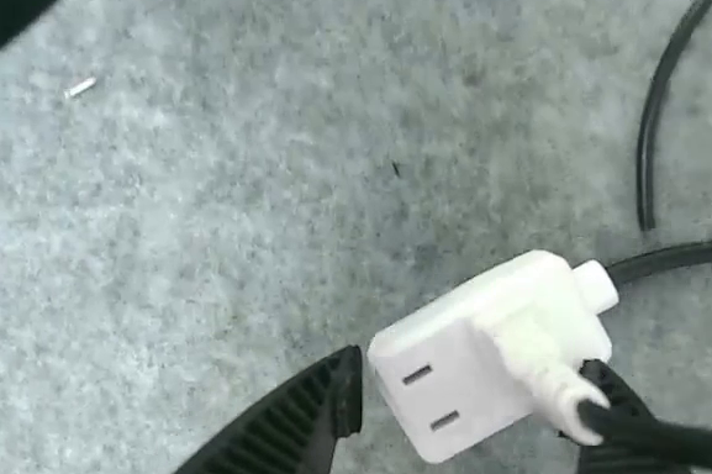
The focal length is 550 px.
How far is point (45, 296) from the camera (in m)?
0.157
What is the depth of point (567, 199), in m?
0.130
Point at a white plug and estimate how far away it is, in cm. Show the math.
Pixel: (489, 357)
Edges: (376, 369), (610, 342)
Apparent size = √((610 − 376)² + (369 − 342)²) = 236 px
Actual size ≈ 4.8 cm
Distance = focal length × actual size ÷ apparent size = 550 × 4.8 ÷ 236 = 11.2 cm
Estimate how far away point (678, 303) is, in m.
0.130
